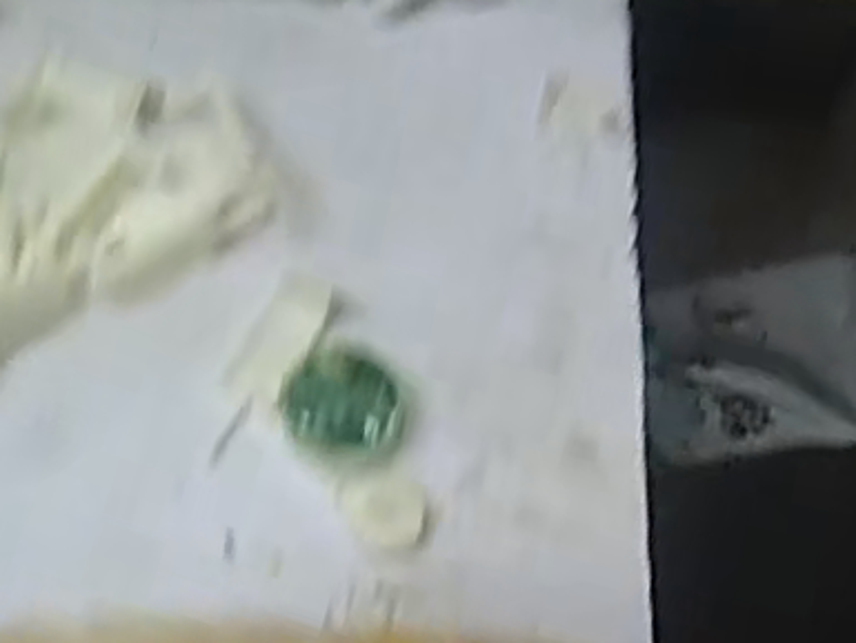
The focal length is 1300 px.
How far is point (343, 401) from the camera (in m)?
0.350
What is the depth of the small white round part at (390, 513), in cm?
35.1
